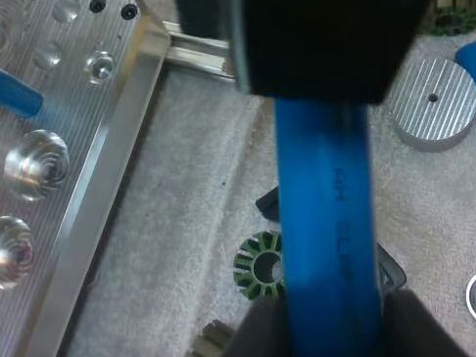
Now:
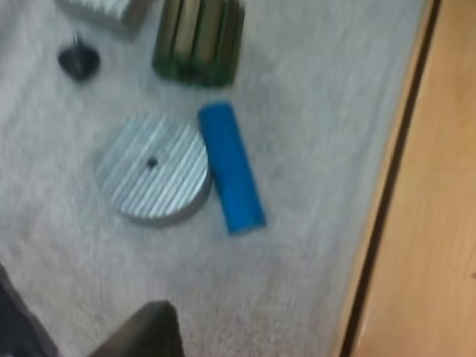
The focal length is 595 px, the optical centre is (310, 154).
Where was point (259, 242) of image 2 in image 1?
out of view
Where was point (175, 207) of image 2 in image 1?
[455, 131]
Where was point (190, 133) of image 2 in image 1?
[457, 71]
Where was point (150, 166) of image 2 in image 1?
[431, 101]
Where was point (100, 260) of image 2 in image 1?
[398, 179]
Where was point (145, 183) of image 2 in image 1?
[430, 114]
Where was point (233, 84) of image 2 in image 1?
out of view
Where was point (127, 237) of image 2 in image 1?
[415, 160]
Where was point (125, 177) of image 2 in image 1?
[414, 112]
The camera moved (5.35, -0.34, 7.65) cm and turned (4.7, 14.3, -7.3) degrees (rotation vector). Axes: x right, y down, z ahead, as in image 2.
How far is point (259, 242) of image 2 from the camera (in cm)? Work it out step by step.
In image 1: out of view, so can't triangulate
Depth by eye ≈ 27.4 cm
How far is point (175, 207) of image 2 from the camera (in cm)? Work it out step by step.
In image 1: (455, 131)
Lens distortion: small
Corrected for the turn = (455, 131) rotated by (-4.7, -14.3, 7.3) degrees = (303, 189)
Shift in x = 303 - 175 = 128 px
Pixels from centre = 303 - 310 = -7 px
Depth = (focal length * move right - pixels from centre * move ahead) / shift = (595 * 5.35 - (-7) * 7.65) / 128 = (3183.25 - (-53.55)) / 128 = 3236.8 / 128 = 25.3 cm
